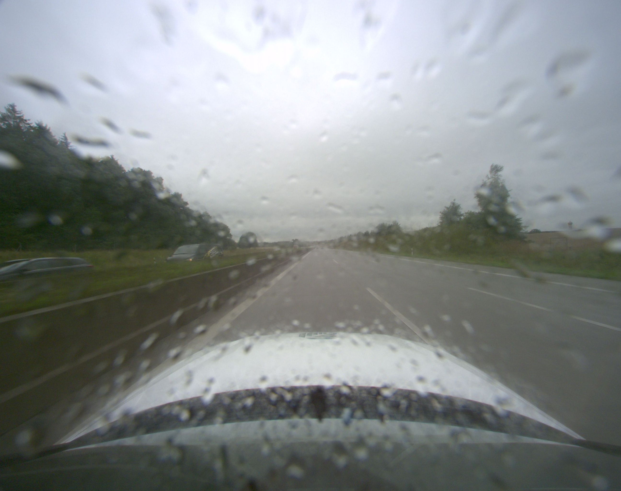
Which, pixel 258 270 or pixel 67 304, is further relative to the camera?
pixel 258 270

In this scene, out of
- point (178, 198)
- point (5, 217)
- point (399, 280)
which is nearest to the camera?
point (399, 280)

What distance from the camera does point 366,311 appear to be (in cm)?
530

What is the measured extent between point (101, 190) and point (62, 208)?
1168 centimetres

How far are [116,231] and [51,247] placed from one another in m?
11.6

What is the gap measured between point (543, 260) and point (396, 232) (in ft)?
181

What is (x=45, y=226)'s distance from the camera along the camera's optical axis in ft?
114

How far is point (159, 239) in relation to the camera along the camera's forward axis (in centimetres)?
5322

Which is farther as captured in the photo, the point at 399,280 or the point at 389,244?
the point at 389,244

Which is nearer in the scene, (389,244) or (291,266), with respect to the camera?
(291,266)

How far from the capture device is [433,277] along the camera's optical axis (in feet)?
34.2

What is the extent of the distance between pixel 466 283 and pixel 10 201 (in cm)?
5101

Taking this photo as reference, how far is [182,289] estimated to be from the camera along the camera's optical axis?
186 inches

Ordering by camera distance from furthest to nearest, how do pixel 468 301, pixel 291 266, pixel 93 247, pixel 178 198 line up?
pixel 178 198
pixel 93 247
pixel 291 266
pixel 468 301

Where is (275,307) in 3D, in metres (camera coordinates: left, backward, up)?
(0.99, -5.77, -1.56)

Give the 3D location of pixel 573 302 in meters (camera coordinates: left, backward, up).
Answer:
(-6.53, -5.88, -1.46)

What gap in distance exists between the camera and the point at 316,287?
28.1 feet

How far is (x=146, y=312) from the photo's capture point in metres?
3.75

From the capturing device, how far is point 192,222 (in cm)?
7887

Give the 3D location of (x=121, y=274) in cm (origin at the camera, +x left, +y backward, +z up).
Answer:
(471, -566, -74)

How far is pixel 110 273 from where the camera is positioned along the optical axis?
233 inches

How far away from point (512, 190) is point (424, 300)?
124ft

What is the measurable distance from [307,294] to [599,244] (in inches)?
1019
